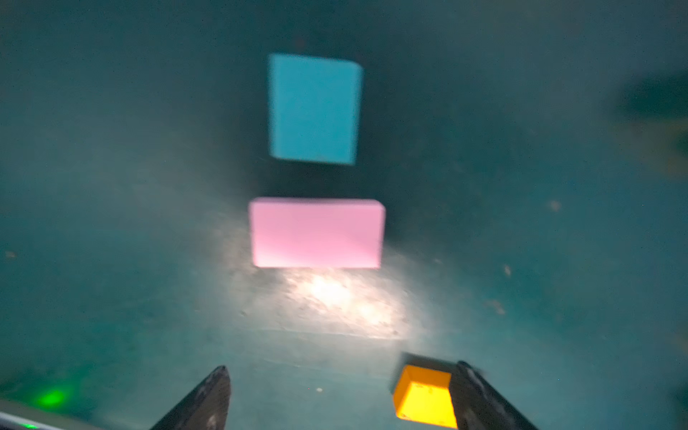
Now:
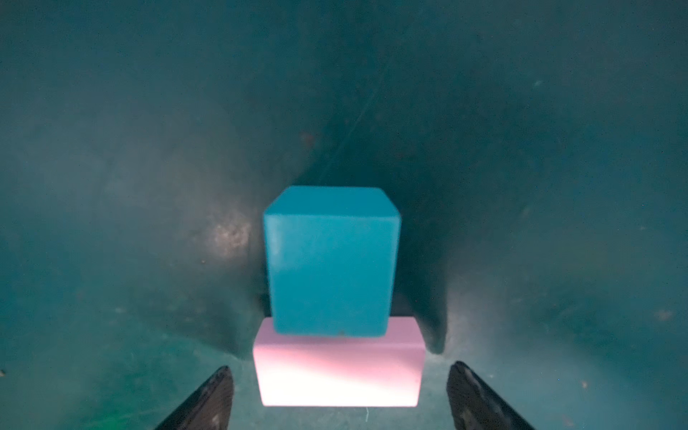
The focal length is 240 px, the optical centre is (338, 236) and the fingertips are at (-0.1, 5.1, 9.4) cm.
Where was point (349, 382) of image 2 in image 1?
[326, 240]
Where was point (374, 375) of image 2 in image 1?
[345, 234]
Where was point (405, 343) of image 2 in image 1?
[368, 207]
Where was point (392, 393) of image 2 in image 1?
[359, 252]
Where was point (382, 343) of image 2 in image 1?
[351, 205]
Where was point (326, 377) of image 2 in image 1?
[308, 236]
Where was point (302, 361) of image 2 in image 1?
[289, 218]
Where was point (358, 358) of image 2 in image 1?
[333, 218]
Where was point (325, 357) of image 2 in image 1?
[307, 216]
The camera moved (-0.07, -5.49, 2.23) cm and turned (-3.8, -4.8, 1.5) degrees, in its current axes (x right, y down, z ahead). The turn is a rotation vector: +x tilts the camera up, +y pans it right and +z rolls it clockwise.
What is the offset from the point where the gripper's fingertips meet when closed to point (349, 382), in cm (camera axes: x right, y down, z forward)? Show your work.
Match in image 1: (326, 240)
Lens distortion: small
With the camera's turn undone = (326, 240) rotated by (3.8, 4.8, -1.5) degrees = (346, 224)
Shift in y = 224 − 382 = -158 px
Pixels from centre = 224 − 236 = -12 px
Depth = (focal length × move down − pixels from centre × move ahead) / shift = (240 × (-5.49) − (-12) × 2.23) / (-158) = (-1317.6 − (-26.76)) / (-158) = -1290.84 / (-158) = 8.2 cm
Right of the camera ≈ 0.4 cm
Down from the camera ≈ 4.6 cm
Offset = (right, down, depth) − fingertips = (0.4, 4.6, 8.2) − (-0.1, 5.1, 9.4) = (0.5, -0.5, -1.2) cm
Between the fingers? maybe
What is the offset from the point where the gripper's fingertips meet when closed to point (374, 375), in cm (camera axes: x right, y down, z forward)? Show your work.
Match in image 1: (345, 234)
Lens distortion: small
With the camera's turn undone = (345, 234) rotated by (3.8, 4.8, -1.5) degrees = (365, 218)
Shift in y = 218 − 375 = -157 px
Pixels from centre = 218 − 236 = -18 px
Depth = (focal length × move down − pixels from centre × move ahead) / shift = (240 × (-5.49) − (-18) × 2.23) / (-157) = (-1317.6 − (-40.14)) / (-157) = -1277.46 / (-157) = 8.1 cm
Right of the camera ≈ 1.2 cm
Down from the camera ≈ 4.4 cm
Offset = (right, down, depth) − fingertips = (1.2, 4.4, 8.1) − (-0.1, 5.1, 9.4) = (1.3, -0.7, -1.3) cm
Between the fingers? maybe
